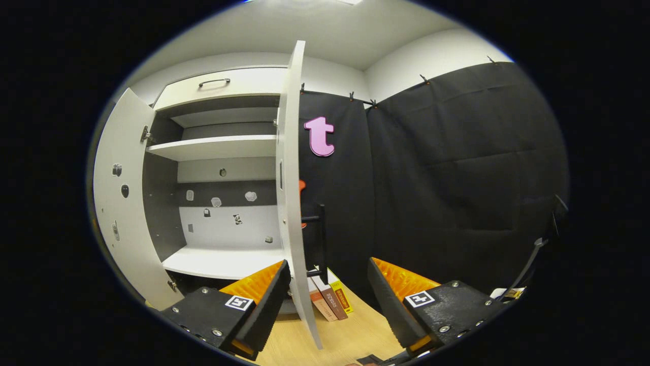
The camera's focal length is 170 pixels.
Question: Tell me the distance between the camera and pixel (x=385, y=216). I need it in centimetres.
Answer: About 110.5 cm.

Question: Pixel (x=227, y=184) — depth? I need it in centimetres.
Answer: About 61.6 cm.

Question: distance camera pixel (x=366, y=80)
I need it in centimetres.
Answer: About 211.2 cm.

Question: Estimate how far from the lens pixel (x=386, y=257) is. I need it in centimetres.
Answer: About 104.6 cm.

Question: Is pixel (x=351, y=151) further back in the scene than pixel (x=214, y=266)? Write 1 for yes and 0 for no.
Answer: 1

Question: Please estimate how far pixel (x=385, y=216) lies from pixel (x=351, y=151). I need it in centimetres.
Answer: About 59.0 cm.

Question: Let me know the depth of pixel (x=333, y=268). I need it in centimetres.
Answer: About 102.0 cm.

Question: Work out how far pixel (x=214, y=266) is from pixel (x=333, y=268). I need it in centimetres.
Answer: About 83.1 cm.

